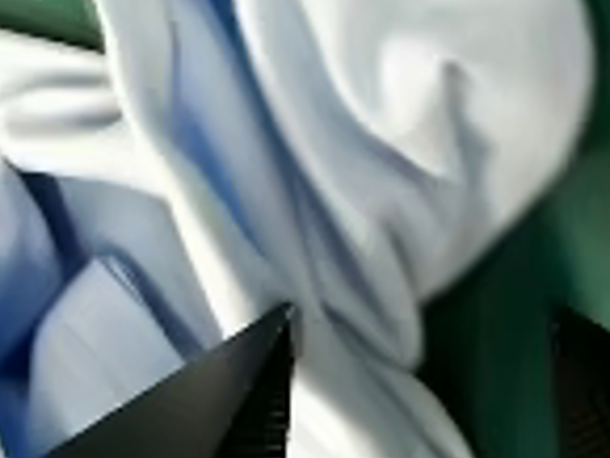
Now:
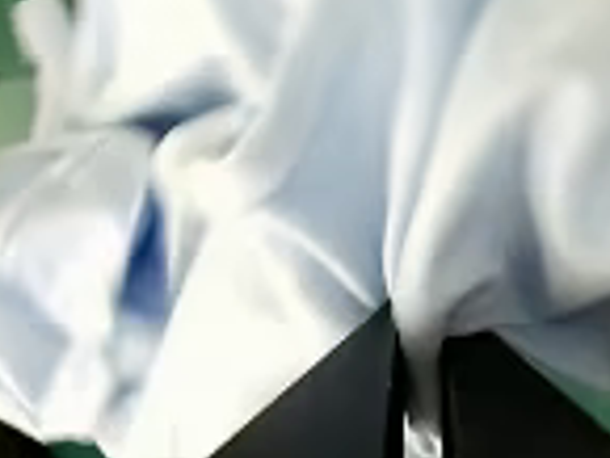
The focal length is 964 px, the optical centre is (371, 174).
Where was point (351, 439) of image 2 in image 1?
on the gripper
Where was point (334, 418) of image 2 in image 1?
on the gripper
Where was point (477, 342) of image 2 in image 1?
on the gripper
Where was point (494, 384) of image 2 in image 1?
on the gripper
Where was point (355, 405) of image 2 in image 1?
on the gripper
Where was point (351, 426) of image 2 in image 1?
on the gripper
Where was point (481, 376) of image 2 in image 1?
on the gripper
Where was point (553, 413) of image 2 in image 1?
on the gripper
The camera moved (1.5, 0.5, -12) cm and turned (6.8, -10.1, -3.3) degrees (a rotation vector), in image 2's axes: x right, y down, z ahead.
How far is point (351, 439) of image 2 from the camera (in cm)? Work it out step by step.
Same point in image 1: it moves with the camera, so can't triangulate
Estimated depth ~ 13.6 cm
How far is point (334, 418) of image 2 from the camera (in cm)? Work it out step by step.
Same point in image 1: it moves with the camera, so can't triangulate
Estimated depth ~ 14.1 cm
